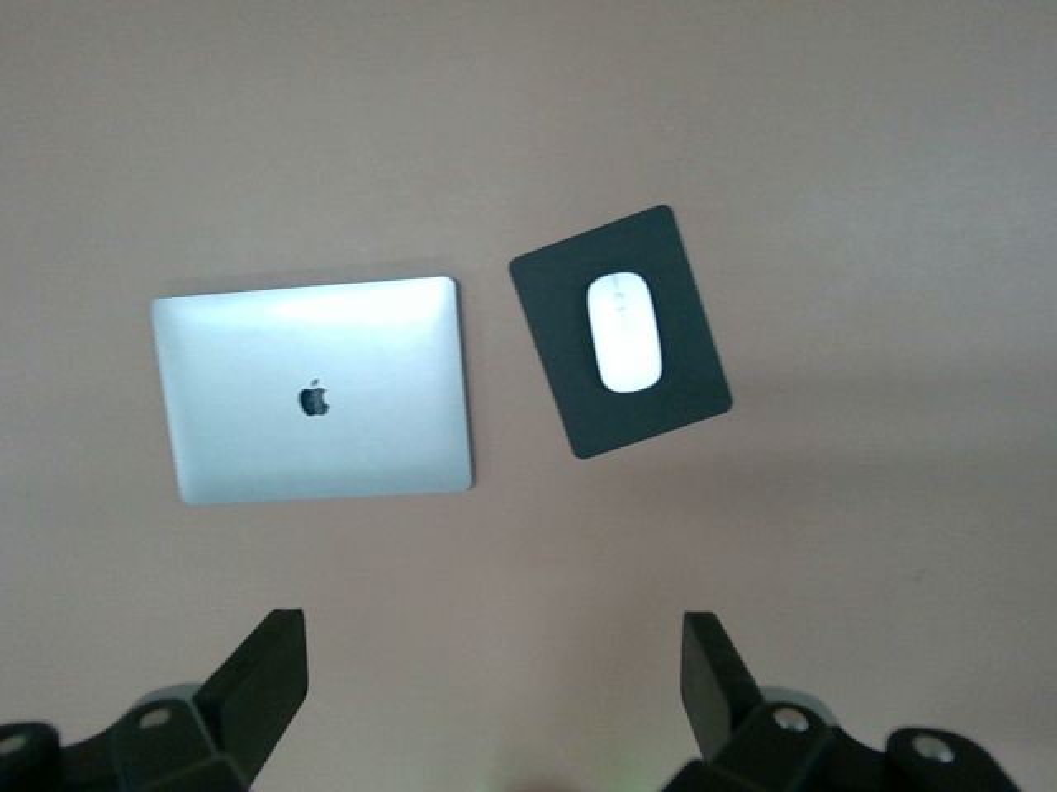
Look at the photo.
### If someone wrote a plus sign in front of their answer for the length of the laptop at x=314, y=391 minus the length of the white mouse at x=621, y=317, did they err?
No.

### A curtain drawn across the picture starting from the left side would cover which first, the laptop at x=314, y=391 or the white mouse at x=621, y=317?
The laptop.

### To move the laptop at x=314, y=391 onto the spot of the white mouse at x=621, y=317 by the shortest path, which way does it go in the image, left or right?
Right.

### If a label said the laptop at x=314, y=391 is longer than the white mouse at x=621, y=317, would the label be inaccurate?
No.

